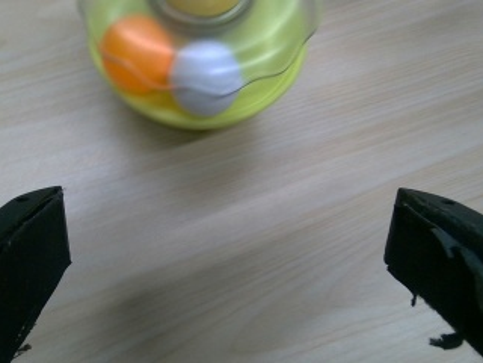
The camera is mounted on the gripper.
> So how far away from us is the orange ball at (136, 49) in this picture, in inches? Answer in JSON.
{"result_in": 4.2}
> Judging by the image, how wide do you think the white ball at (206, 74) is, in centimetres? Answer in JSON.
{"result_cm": 2.4}
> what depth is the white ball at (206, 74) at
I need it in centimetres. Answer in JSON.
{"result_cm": 10.6}
